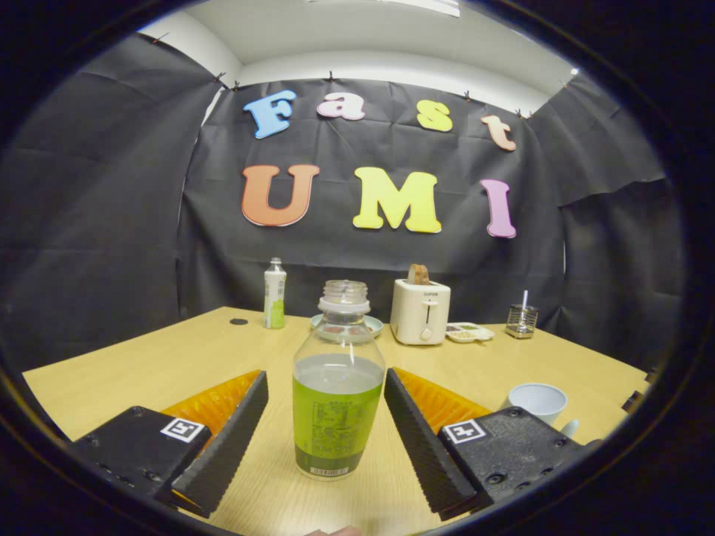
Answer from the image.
The wooden desk at (147, 365) vs the small tray at (470, 333), which is nearer the lens? Answer in a sentence.
Answer: In the comparison between the wooden desk at (147, 365) and the small tray at (470, 333), the closer to the camera is the wooden desk.
For the surface at (228, 408) and the shallow plate at (374, 322), which is farther from the camera? Answer in a sentence.
Answer: Out of the surface at (228, 408) and the shallow plate at (374, 322), the one further from the camera is the shallow plate at (374, 322).
Please determine how far apart the surface at (237, 339) and the wooden desk at (147, 365) are. I need it in inches. No need to be exact. Answer in a sentence.
Answer: The estimated distance from the wooden desk at (147, 365) to the surface at (237, 339) is 10 inches.
Estimate the camera's range to the bottle at (337, 387). I need it in inches. No need to be exact. Answer in a sentence.
Answer: The bottle at (337, 387) appears at a camera distance of 5 inches.
I need to know which is nearer the camera, the surface at (224, 429) or the cream toaster at (420, 311). Answer in a sentence.
Answer: Checking the surface at (224, 429) against the cream toaster at (420, 311), the one with less depth is the surface at (224, 429).
Taking depth into account, what's the distance between the small tray at (470, 333) and the bottle at (337, 387) (inches)? No need to be exact. Answer in a sentence.
Answer: Going straight from the small tray at (470, 333) to the bottle at (337, 387) covers 24 inches.
Please tell me the depth of the surface at (237, 339) as seen from the camera. I need it in inches. No need to be exact. Answer in a sentence.
Answer: The scene depth at the surface at (237, 339) is 19 inches.
Give the depth of the surface at (319, 387) relative to the camera. I need it in inches. No need to be exact. Answer in a sentence.
Answer: From the lens, the surface at (319, 387) is about 5 inches away.
